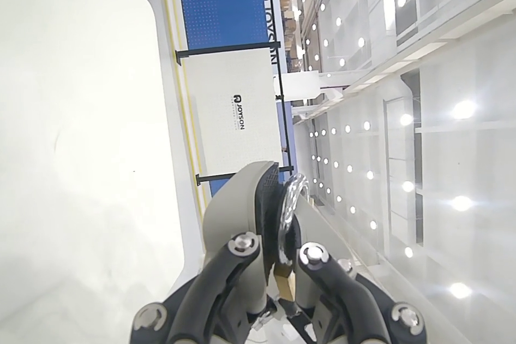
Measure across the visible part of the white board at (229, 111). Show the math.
Physical size: about 91.8 cm
Opposite edges: (195, 116), (276, 105)
Apparent size = sqrt((276 - 195)^2 + (116 - 105)^2) = 82 px
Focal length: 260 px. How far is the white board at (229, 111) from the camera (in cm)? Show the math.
Distance = focal length * physical size / apparent size = 260 * 91.8 / 82 = 291.1 cm
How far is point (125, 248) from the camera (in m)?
0.377
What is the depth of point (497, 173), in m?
5.244
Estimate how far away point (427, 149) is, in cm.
683.1
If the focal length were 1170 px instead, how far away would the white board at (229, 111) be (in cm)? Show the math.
Distance = focal length * physical size / apparent size = 1170 * 91.8 / 82 = 1309.8 cm
